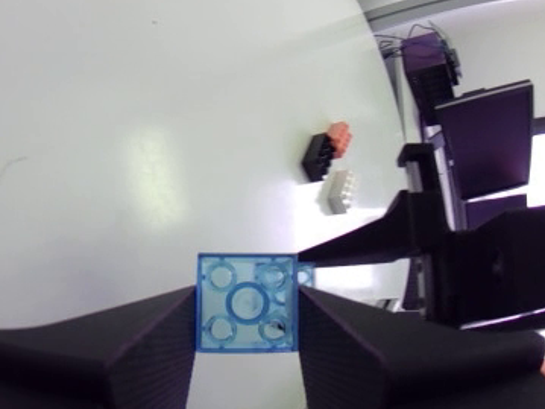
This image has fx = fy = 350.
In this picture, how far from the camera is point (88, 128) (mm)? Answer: Around 186 millimeters
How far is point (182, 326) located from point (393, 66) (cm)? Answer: Around 150.0 centimeters
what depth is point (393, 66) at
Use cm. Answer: Around 133.4 centimeters
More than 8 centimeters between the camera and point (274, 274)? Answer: Yes
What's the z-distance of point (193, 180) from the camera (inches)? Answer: Around 10.1 inches
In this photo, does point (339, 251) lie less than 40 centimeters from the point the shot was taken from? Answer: Yes
